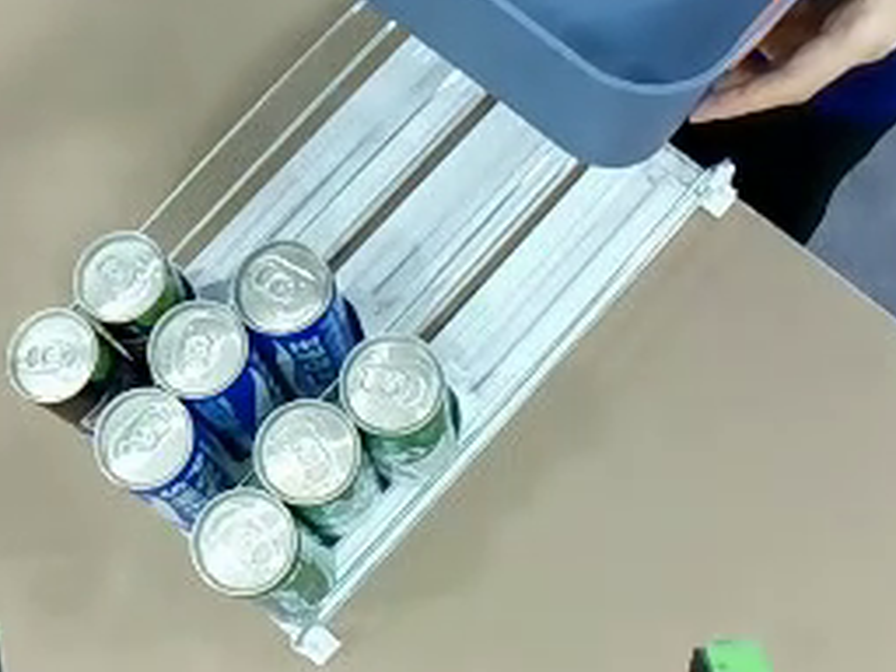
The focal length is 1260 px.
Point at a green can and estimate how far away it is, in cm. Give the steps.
Location: (400, 397)
Opposite edges: (357, 428), (447, 383)
Apparent size = √((447 - 357)² + (428 - 383)²) = 101 px
Physical size ≈ 4.9 cm
Depth = focal length × physical size / apparent size = 1260 × 4.9 / 101 = 61.1 cm
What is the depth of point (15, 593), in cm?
75.0
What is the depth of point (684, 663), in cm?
67.6
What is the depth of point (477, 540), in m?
0.717
